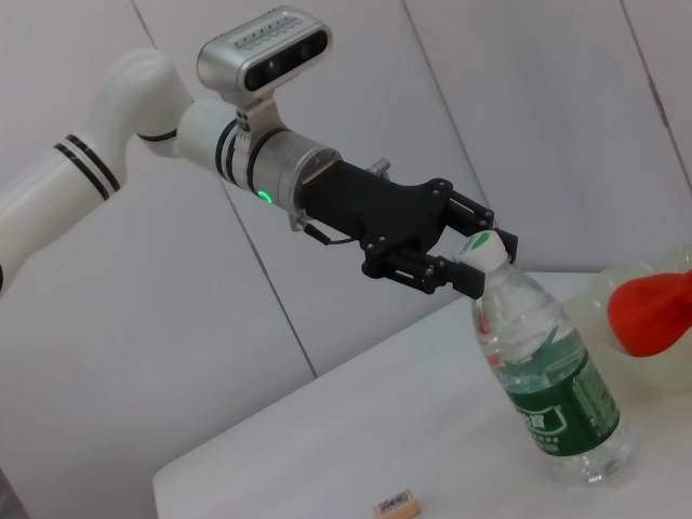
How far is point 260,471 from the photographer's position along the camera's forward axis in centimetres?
70.2

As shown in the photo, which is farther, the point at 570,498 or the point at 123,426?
the point at 123,426

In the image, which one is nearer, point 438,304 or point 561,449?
point 561,449

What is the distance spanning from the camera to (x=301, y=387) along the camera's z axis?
0.94 metres

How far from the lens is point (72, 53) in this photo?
2.751 feet

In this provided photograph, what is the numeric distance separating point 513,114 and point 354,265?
0.31 m

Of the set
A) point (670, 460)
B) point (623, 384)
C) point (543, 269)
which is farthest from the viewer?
point (543, 269)

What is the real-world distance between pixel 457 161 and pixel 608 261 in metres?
0.29

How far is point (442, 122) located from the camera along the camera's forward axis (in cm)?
99.8

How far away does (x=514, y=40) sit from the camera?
0.78 m

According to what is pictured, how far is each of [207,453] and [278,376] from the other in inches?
5.90

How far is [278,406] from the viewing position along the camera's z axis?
88.7 centimetres

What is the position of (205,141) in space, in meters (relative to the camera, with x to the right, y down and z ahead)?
(-0.108, -0.088, 0.481)

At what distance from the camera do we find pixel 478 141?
37.70 inches

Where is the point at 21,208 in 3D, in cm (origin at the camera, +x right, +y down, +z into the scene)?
(-22.3, -3.6, 44.4)

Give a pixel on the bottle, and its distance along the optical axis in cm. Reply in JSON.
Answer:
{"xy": [549, 378], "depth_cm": 42.0}

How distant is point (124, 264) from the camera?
859 millimetres

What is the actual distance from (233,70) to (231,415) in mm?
607
